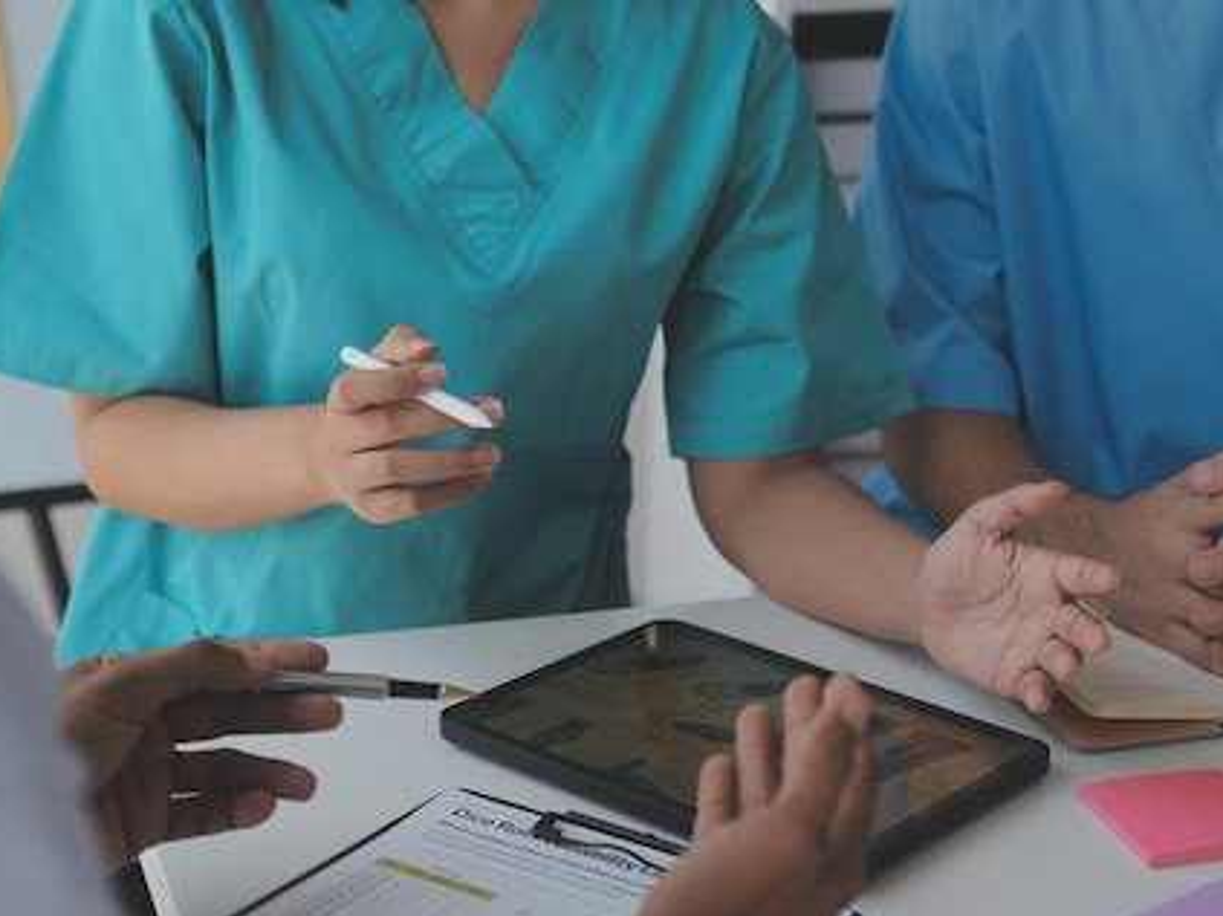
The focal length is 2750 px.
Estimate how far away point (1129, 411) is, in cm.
153.3
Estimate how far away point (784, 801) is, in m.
0.901
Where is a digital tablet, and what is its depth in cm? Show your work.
Position in the image: (689, 715)
Edges: (446, 709), (1042, 772)
Apparent size = √((1042 - 446)² + (772 - 709)²) = 599 px
True size ≈ 25.5 cm
Distance from the camera = focal length · true size / apparent size = 2750 · 25.5 / 599 = 117.1 cm
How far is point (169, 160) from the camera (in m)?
1.260
